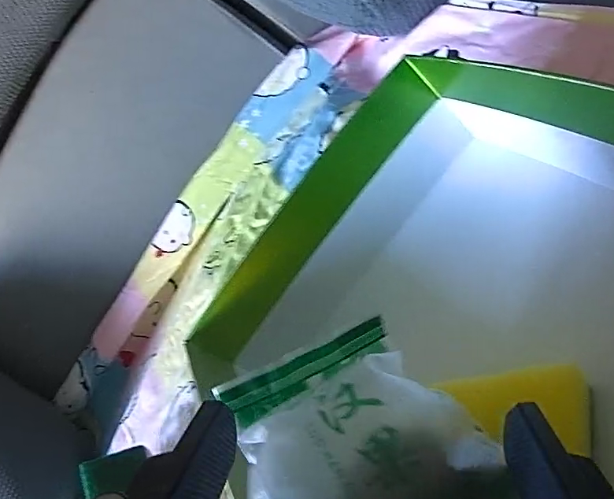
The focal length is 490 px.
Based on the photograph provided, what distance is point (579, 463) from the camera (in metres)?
0.078

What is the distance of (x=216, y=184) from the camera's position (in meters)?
0.574

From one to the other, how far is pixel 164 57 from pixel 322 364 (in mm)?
524

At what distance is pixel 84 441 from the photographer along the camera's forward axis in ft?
1.889

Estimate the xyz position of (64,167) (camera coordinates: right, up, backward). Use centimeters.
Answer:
(-32.2, 11.2, -57.7)

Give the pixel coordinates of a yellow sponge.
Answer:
(539, 395)

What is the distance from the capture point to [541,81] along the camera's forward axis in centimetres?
15.8

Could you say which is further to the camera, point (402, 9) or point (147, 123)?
point (147, 123)

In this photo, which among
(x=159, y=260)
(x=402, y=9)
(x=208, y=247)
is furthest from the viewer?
(x=159, y=260)

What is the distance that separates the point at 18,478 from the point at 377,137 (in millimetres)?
580

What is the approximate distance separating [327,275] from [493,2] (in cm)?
26.4

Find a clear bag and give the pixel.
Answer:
(366, 474)

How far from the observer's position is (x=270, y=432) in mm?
127

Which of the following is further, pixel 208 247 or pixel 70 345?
pixel 70 345

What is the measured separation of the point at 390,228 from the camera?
0.910ft

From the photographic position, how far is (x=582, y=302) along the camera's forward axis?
0.171 metres

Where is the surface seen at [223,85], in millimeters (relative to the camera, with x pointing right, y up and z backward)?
(-108, 205, -575)

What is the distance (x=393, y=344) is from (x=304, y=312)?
0.059 m

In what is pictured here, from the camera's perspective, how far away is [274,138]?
54.9cm
